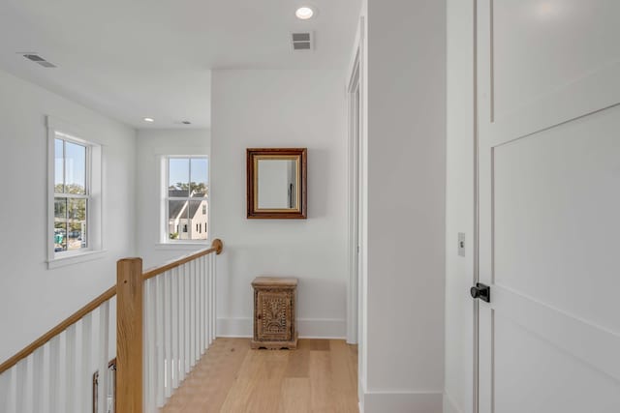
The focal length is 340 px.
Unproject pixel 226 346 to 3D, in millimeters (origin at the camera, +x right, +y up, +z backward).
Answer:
(-716, -1200, -2918)

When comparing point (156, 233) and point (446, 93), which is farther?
point (156, 233)

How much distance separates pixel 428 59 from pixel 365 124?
468 millimetres

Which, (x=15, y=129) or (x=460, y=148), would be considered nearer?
(x=460, y=148)

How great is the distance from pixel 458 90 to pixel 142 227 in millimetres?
5092

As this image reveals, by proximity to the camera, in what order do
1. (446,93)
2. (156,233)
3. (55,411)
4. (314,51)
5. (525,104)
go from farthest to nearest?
(156,233), (314,51), (446,93), (55,411), (525,104)

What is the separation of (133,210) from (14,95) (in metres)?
2.39

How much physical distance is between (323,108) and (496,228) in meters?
2.17

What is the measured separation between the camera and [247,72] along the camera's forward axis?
3135 mm

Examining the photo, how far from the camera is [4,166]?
313cm

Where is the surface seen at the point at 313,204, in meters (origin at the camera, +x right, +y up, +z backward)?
(0.03, 0.02, -3.15)

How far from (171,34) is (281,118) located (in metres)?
1.08

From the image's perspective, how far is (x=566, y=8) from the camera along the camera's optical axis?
0.93m

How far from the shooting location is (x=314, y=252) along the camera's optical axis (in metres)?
3.16

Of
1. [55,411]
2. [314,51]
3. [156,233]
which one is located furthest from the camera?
[156,233]

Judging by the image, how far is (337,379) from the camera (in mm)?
2367

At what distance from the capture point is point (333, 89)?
3.14 meters

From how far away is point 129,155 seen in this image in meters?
5.23

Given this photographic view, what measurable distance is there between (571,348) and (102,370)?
1750 mm

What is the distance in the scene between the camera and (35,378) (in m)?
1.46

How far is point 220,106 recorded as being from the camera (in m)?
3.12

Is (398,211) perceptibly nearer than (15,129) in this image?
Yes

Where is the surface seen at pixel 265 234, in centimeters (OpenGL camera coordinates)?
(-41, -26, -315)
